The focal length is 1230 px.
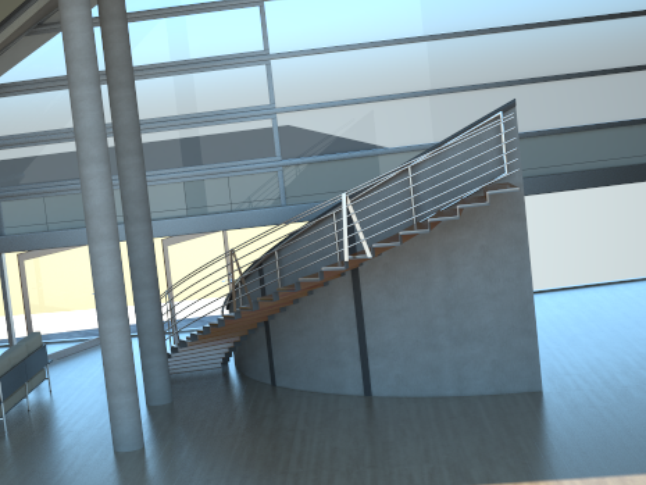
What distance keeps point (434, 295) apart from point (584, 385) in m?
2.16

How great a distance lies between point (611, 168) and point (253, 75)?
20.1ft

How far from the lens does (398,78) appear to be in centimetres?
2069

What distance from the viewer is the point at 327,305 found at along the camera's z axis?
54.0 ft

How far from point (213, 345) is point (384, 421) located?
352 cm

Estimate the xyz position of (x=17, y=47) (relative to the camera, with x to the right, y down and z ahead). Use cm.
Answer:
(-518, -331, 2050)

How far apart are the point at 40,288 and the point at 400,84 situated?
23.0 feet

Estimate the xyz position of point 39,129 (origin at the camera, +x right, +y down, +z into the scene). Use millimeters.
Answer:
(-4823, -1922, 20638)

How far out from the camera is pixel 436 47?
20.7 metres

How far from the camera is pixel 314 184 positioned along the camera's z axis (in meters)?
20.7

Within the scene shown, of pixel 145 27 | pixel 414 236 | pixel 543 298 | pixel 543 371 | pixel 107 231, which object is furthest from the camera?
pixel 543 298

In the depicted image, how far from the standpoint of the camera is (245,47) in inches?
804

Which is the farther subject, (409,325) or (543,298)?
(543,298)

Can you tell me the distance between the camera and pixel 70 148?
2064 centimetres

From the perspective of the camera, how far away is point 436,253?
15.7 meters

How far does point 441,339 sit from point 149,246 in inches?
162

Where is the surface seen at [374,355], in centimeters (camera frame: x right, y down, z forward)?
(66, 146, 1619)

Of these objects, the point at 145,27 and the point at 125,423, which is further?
the point at 145,27

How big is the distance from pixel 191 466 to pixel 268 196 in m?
7.68

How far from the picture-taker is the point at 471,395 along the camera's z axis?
15839 millimetres

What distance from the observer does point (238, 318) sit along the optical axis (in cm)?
1627

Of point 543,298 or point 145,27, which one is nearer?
point 145,27

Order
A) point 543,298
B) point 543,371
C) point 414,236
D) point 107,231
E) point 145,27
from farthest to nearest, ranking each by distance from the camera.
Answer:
point 543,298, point 145,27, point 543,371, point 414,236, point 107,231
